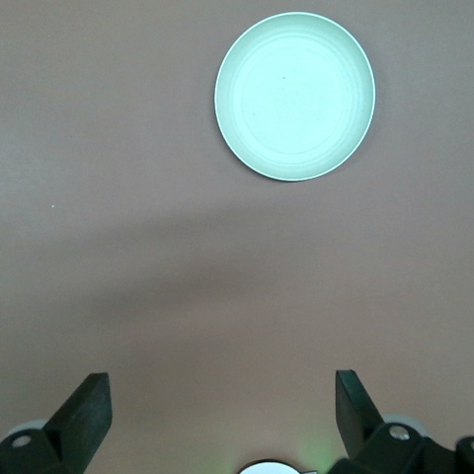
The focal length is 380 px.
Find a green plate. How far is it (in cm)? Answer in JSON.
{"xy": [293, 96], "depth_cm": 55.0}
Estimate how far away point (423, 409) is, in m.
0.67
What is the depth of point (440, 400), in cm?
66.3
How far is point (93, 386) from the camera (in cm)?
13.5
